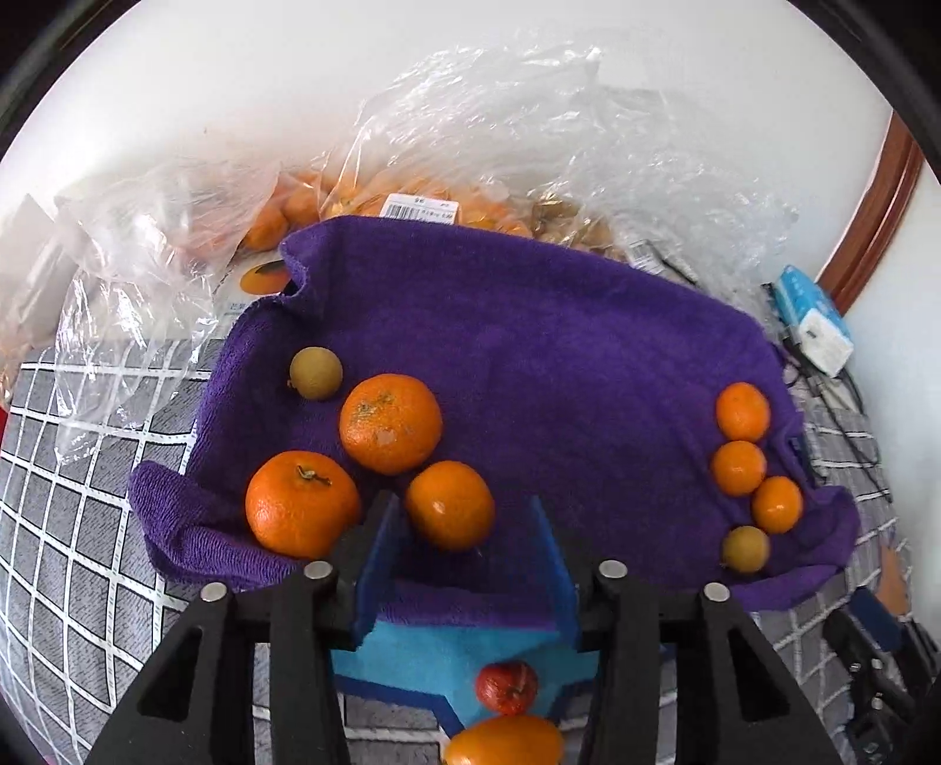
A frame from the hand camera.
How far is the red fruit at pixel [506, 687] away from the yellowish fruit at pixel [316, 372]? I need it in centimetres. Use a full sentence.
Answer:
The distance separating the red fruit at pixel [506, 687] and the yellowish fruit at pixel [316, 372] is roughly 14.9 cm.
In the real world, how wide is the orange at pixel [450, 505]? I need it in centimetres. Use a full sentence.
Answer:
The orange at pixel [450, 505] is approximately 2.8 cm in width.
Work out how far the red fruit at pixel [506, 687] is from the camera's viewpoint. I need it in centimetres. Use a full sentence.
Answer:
The distance between the lens and the red fruit at pixel [506, 687] is 9.7 cm.
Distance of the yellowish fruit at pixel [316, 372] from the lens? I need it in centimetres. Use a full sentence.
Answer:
Relative to the camera, the yellowish fruit at pixel [316, 372] sits at a depth of 15.2 cm.
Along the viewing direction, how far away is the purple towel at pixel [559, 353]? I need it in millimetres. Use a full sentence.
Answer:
The distance from the camera to the purple towel at pixel [559, 353] is 202 mm.
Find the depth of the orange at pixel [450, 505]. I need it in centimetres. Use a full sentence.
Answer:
From where the picture was taken, the orange at pixel [450, 505] is about 11.7 cm away.
